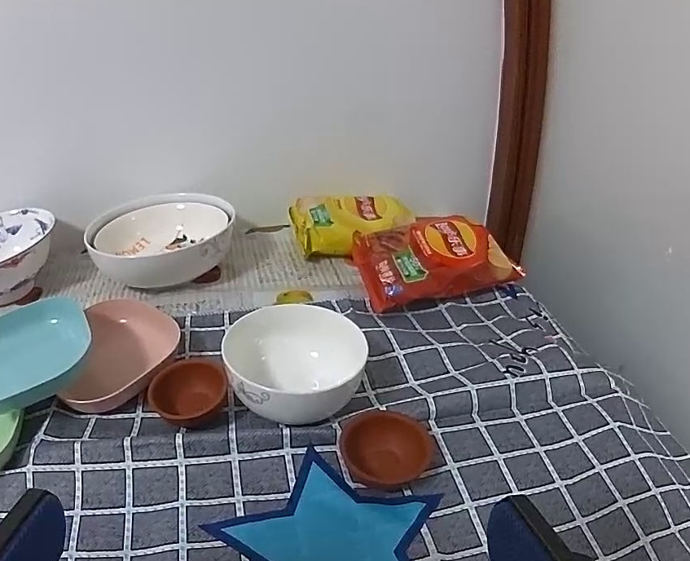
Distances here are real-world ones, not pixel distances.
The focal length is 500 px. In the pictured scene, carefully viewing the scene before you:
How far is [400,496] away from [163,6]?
0.646 metres

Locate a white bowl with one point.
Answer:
(294, 372)

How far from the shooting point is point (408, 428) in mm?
389

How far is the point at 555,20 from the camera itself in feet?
2.099

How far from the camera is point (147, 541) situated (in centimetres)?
30.4

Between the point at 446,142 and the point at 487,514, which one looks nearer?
the point at 487,514

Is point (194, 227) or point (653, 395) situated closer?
point (653, 395)

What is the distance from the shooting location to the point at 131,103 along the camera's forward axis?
0.627 m

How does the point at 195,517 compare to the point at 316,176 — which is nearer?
the point at 195,517

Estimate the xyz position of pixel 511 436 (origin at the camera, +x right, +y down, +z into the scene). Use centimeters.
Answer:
(15.0, 13.2, 41.1)

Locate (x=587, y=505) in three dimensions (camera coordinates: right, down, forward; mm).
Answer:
(204, 171, 345)

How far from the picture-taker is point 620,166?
0.583 m

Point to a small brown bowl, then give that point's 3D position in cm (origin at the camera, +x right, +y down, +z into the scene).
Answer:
(188, 391), at (-14.1, 9.9, 43.1)

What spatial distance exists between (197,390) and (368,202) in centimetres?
38.6

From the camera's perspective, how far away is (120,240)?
0.642 metres

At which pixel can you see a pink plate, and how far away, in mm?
(124,363), 464 mm

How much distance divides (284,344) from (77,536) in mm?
250

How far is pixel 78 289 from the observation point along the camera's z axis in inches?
23.28

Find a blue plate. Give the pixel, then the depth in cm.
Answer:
[23, 352], 42.3 cm

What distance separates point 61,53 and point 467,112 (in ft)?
1.994

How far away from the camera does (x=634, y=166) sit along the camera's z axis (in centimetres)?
55.9
